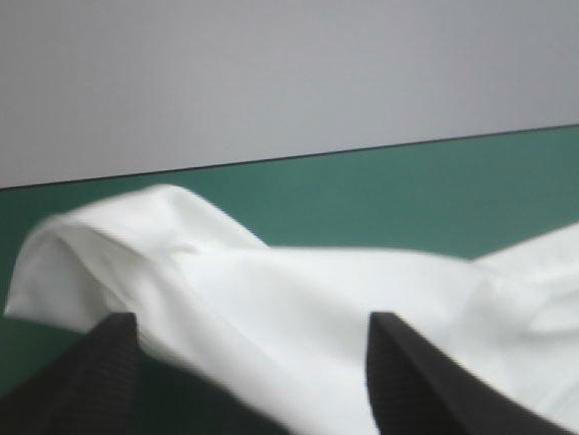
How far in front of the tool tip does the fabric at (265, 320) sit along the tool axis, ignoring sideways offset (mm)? approximately 126 mm
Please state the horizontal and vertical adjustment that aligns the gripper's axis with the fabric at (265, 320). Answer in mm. 7 mm to the right and 73 mm down
